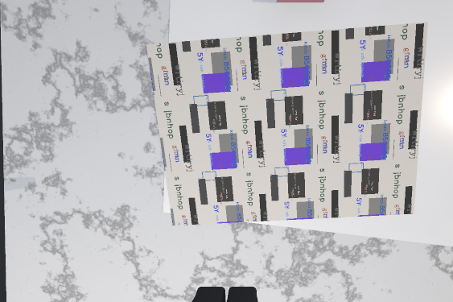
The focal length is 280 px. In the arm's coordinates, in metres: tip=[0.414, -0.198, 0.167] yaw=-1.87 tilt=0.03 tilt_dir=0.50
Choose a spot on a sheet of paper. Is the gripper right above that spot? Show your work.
Sheet of paper: at (290, 123)
Where the gripper would land: (256, 161)
Offset right in the image ≈ 0.040 m
Offset up in the image ≈ 0.043 m
Image right, in the arm's axes = (cos(yaw), sin(yaw)) = (cos(-1.87), sin(-1.87)) = (-0.295, -0.956)
Image up, in the arm's axes = (-sin(yaw), cos(yaw)) = (0.956, -0.295)
Move = offset right × image right + offset up × image up = 0.040 × (-0.295, -0.956) + 0.043 × (0.956, -0.295) = (0.029, -0.051) m
Target = tip + move = (0.414, -0.198) + (0.029, -0.051) = (0.443, -0.249) m
Length of the move = √(0.029² + (-0.051)²) = 0.059 m
Lined up (within 0.02 m)? 0.059 ≥ 0.02, so no
